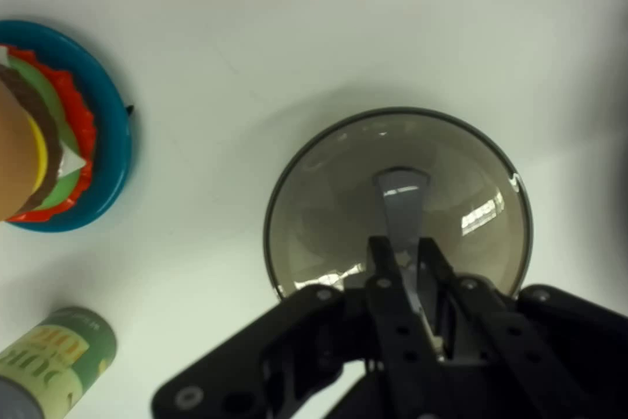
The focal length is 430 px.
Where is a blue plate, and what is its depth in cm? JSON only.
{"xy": [61, 54], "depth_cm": 18.9}
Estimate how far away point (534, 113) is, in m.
0.20
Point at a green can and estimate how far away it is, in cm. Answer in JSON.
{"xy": [33, 382], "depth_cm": 19.0}
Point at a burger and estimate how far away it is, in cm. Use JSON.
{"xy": [20, 118], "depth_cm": 15.9}
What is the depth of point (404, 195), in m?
0.17
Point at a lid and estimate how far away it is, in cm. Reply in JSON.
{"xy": [403, 176], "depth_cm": 17.0}
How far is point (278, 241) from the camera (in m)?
0.19
